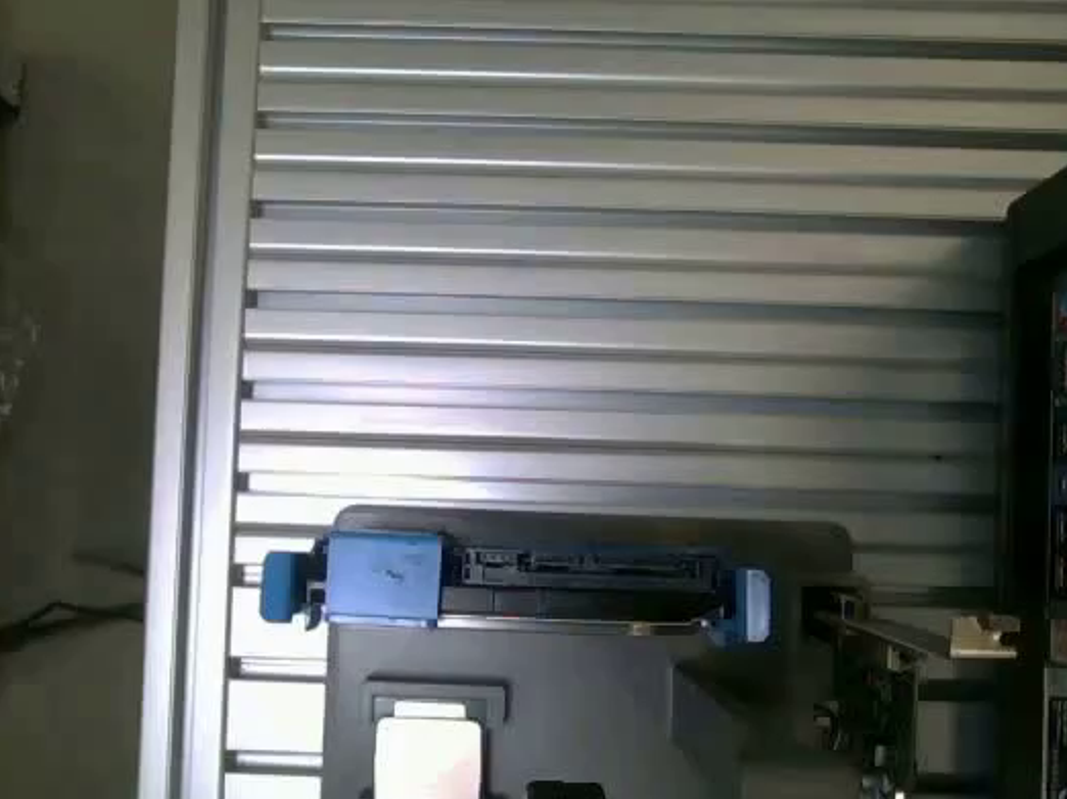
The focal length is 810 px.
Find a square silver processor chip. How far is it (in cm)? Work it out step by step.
Pixel: (428, 755)
Edge pixels: (374, 765), (480, 769)
Apparent span = √((480 - 374)² + (769 - 765)²) = 106 px
Physical span ≈ 4.2 cm
Distance from the camera = focal length × physical span / apparent span = 810 × 4.2 / 106 = 32.1 cm
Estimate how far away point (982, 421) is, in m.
0.341
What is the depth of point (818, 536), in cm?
33.5
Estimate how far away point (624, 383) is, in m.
0.347
